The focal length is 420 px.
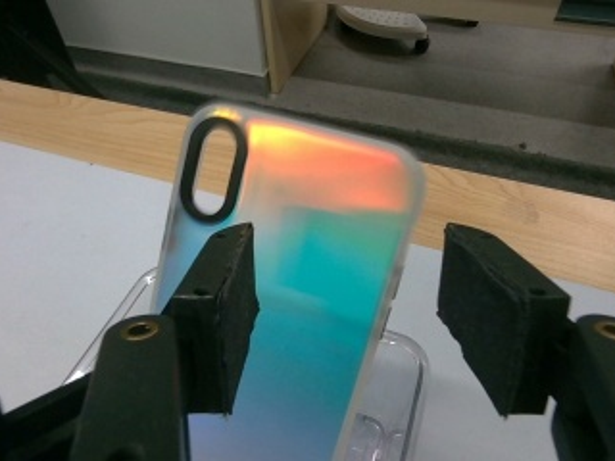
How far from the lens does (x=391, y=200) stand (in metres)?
0.11

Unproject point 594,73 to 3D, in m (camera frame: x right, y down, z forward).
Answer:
(1.064, -0.580, 1.519)

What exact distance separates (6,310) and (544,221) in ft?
1.07

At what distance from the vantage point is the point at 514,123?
1.34 metres

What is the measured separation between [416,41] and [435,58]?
0.358ft

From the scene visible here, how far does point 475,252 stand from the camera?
86mm

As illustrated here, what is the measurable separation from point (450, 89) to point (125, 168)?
140.1cm

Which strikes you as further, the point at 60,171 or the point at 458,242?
the point at 60,171

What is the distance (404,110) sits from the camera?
1405 mm

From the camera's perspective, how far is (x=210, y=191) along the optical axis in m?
0.30

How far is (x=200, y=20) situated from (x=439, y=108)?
833 mm

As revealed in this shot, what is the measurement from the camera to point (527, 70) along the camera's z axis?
1.55 m

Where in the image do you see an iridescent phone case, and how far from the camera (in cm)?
(310, 260), 12.1 cm

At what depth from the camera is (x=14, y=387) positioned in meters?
0.20

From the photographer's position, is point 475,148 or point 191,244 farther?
point 475,148

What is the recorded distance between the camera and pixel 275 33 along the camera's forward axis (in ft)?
4.39

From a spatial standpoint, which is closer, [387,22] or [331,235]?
[331,235]

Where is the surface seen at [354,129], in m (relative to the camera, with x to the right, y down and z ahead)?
(0.153, -0.327, 1.352)
